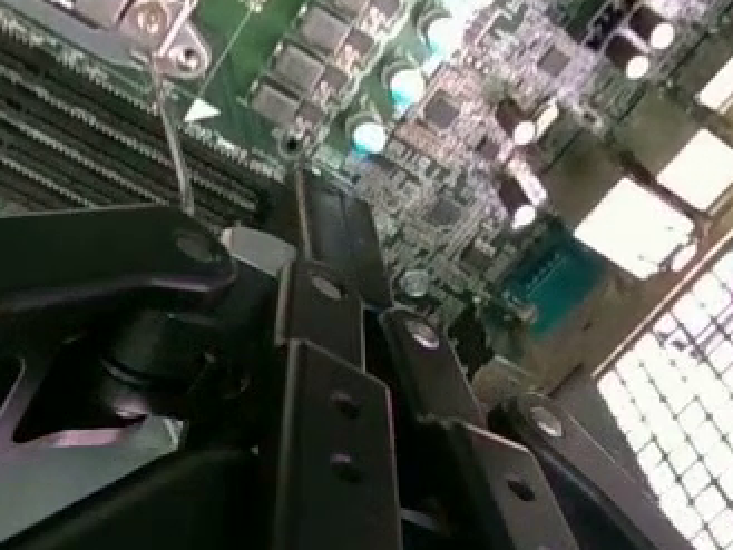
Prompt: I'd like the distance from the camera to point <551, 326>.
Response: About 243 mm from the camera.

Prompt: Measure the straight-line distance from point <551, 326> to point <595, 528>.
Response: Roughly 136 mm.

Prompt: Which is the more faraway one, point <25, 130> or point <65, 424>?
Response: Point <25, 130> is the farther one.

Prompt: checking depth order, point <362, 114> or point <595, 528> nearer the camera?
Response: Point <595, 528> sits closer.

